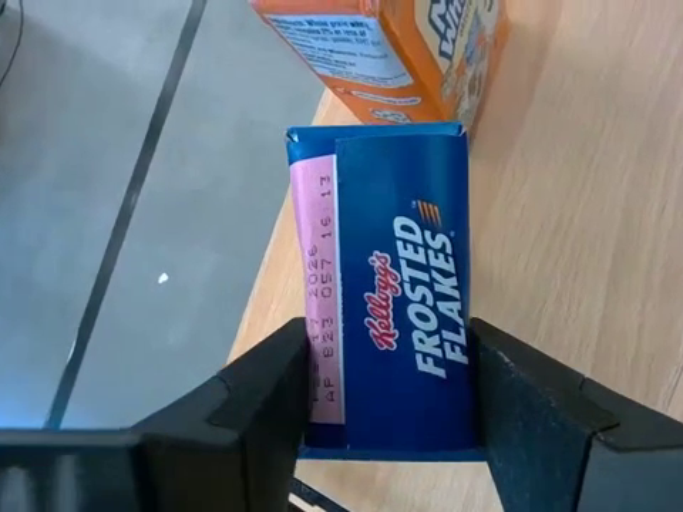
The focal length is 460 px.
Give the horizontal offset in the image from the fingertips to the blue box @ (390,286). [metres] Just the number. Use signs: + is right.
-0.002
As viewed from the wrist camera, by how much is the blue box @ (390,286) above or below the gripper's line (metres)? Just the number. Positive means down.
-0.019
